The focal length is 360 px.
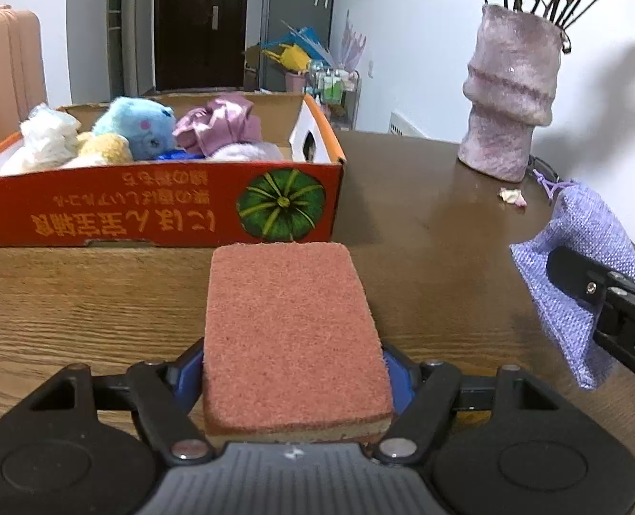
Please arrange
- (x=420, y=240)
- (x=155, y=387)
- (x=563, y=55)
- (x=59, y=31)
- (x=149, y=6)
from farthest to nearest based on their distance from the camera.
(x=149, y=6), (x=59, y=31), (x=563, y=55), (x=420, y=240), (x=155, y=387)

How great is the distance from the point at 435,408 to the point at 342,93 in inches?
76.15

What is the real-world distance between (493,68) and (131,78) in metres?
3.944

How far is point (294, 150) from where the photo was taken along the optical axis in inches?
15.85

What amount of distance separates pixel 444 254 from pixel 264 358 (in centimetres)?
20.4

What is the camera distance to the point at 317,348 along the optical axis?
13.0 centimetres

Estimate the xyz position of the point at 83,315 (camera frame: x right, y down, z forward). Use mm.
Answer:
(-145, 37, 186)

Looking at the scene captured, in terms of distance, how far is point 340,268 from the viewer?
0.547ft

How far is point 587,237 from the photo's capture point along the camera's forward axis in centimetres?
13.3

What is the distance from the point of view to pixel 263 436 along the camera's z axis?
4.11 inches

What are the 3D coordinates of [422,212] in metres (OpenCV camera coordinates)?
(0.103, -0.044, 0.336)

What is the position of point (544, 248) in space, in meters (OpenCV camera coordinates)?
(0.119, -0.005, 0.159)

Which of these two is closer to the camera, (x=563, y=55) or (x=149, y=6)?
(x=563, y=55)

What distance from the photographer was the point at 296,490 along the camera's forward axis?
0.049 m

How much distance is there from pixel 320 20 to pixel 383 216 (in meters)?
2.785

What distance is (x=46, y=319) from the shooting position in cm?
17.6

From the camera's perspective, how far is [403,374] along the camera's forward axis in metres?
0.109

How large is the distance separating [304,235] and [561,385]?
0.209m

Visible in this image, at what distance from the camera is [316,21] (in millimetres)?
2393

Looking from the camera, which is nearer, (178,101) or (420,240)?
(420,240)

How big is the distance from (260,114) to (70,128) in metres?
0.227

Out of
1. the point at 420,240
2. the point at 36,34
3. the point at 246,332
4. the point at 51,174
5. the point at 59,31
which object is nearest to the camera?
the point at 246,332

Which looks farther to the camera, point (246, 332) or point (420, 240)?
point (420, 240)
